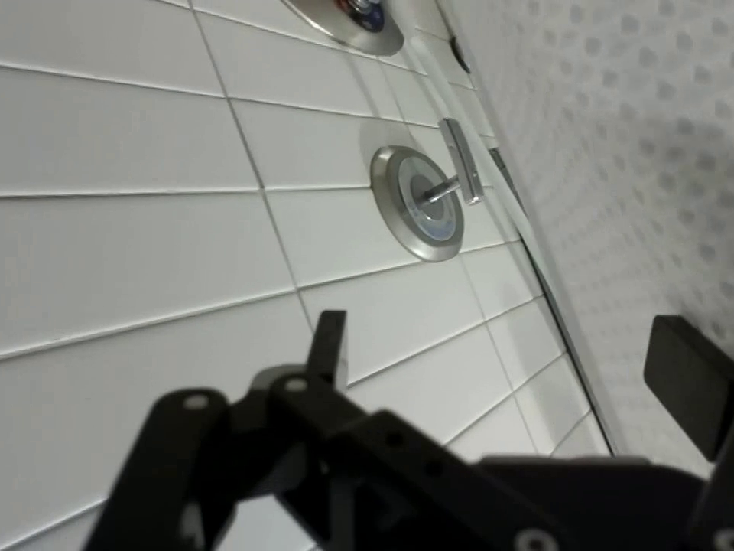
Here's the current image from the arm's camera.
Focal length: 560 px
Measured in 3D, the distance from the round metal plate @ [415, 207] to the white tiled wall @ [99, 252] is 28cm.
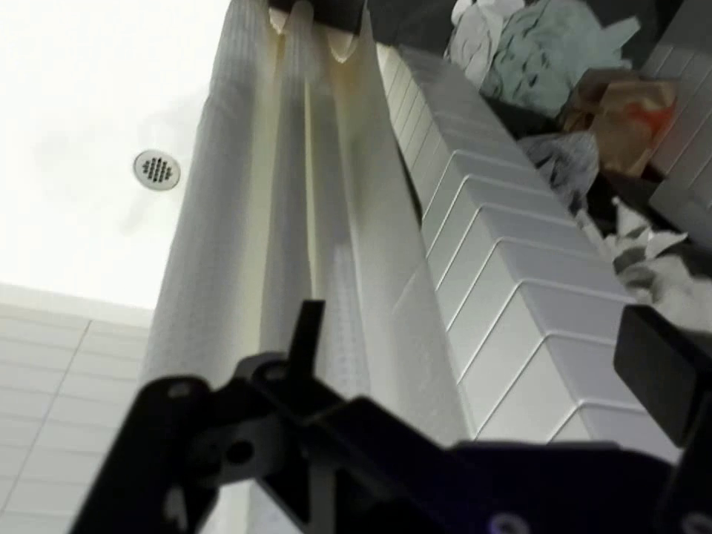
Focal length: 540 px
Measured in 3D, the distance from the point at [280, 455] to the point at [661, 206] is 127cm.
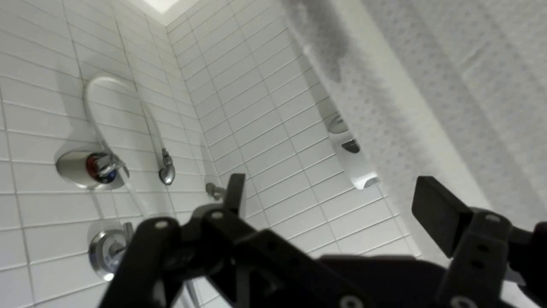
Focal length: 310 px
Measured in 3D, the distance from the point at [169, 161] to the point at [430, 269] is 106cm.
